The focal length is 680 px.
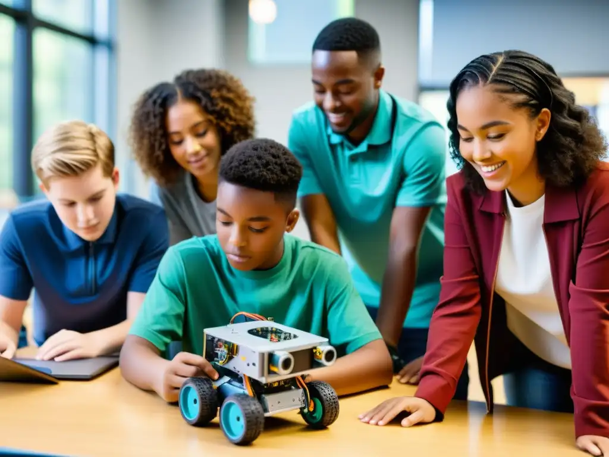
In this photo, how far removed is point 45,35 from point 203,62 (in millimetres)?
1421

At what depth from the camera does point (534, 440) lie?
1.22 metres

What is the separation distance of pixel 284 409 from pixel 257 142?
578mm

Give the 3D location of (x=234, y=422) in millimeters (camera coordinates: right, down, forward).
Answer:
(-119, 327, 1145)

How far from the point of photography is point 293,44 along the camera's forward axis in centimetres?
584

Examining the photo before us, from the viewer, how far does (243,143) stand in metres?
1.48

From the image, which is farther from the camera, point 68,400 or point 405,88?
point 405,88

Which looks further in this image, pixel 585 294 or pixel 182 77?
pixel 182 77

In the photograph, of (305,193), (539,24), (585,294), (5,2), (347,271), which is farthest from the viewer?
(539,24)

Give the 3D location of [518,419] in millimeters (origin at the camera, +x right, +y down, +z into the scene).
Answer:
(428, 382, 1355)

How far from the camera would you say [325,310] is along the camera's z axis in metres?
1.54

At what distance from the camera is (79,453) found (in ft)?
3.59

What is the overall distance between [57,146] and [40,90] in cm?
315

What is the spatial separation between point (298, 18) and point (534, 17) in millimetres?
1931

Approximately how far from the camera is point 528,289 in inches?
54.2

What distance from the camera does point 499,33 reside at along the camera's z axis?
5352 millimetres

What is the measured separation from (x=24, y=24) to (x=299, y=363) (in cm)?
391

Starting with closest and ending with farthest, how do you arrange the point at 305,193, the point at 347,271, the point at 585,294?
1. the point at 585,294
2. the point at 347,271
3. the point at 305,193

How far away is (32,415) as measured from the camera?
127 cm

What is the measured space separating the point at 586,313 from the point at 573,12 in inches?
184

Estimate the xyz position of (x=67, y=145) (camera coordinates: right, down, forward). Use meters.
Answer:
(-0.60, -0.21, 1.72)

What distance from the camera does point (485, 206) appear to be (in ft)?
4.58

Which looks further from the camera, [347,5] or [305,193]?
[347,5]
